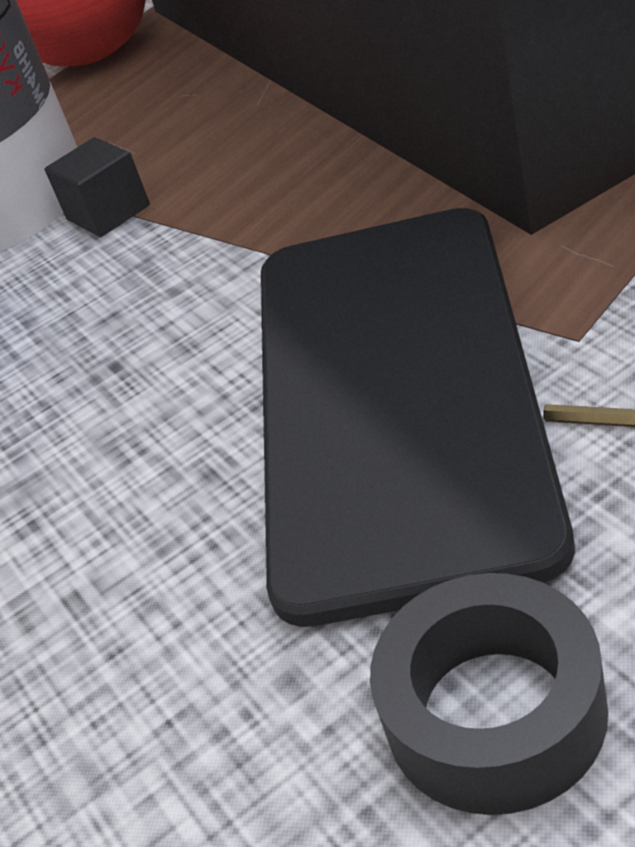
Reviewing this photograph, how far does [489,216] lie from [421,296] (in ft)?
0.182

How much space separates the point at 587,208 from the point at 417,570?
165 millimetres

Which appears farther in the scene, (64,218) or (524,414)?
(64,218)

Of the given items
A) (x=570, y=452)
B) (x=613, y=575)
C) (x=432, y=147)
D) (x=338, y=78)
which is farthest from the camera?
(x=338, y=78)

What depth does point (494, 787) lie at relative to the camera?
0.249 m

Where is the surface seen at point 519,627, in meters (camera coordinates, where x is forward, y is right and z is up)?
(0.275, 0.046, -0.046)

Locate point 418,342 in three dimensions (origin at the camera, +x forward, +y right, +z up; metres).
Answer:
(0.362, 0.030, 0.024)

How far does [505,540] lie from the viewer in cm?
29.9

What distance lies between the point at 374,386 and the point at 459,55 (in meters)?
0.113

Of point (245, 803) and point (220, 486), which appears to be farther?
point (220, 486)

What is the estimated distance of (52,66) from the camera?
59.7cm

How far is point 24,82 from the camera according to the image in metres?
0.458

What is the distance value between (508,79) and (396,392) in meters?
0.102

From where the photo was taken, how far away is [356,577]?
0.989ft

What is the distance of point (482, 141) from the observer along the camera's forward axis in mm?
398

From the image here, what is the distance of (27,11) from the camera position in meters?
0.544

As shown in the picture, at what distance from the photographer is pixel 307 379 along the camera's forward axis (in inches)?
14.24
